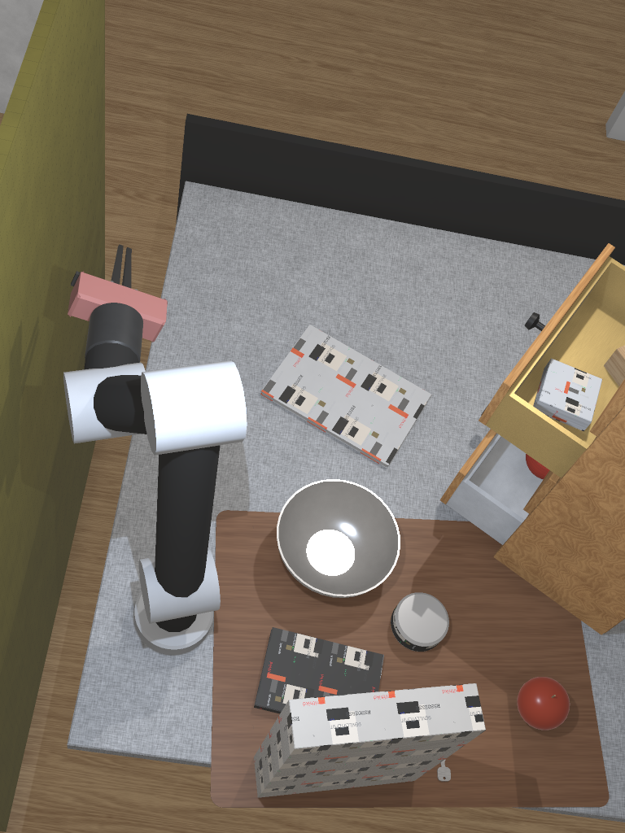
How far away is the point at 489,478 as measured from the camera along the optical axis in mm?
1717

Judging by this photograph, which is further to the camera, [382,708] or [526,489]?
[526,489]

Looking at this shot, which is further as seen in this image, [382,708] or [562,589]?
[562,589]

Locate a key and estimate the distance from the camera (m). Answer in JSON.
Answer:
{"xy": [443, 772], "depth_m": 1.477}

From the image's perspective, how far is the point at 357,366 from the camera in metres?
1.790

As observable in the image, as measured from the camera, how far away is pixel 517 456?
1.748 meters

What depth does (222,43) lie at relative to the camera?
11.392 ft

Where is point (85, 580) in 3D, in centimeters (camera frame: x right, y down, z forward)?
(-54.8, 39.6, 247.5)

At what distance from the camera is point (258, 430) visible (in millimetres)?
1705

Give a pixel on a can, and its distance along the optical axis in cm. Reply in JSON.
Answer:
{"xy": [419, 621], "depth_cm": 154.9}

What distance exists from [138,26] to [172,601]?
2631mm

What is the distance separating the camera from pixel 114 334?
128.9 cm

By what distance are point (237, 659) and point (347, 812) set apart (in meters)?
0.989

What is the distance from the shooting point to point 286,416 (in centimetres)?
172.8

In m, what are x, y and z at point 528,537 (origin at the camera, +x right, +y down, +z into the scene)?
(0.330, 0.185, 1.563)

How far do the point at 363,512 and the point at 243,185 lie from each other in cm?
70.1

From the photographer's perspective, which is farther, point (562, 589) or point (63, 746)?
point (63, 746)

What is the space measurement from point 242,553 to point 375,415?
0.342 m

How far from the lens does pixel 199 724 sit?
4.773 feet
